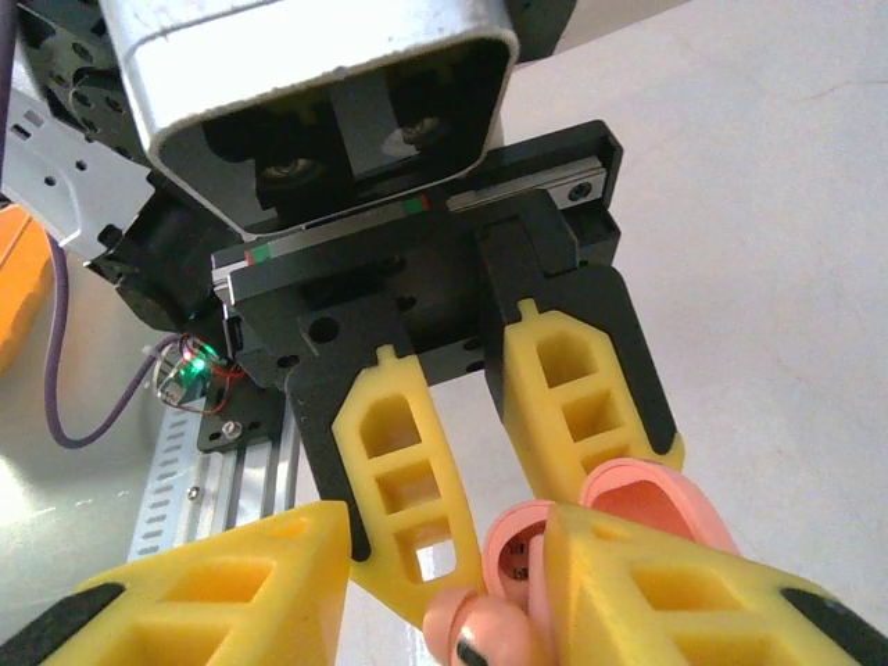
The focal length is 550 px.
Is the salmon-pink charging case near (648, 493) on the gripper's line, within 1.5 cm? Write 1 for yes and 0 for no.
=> 0
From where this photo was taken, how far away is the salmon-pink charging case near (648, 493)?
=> approx. 9.1 cm
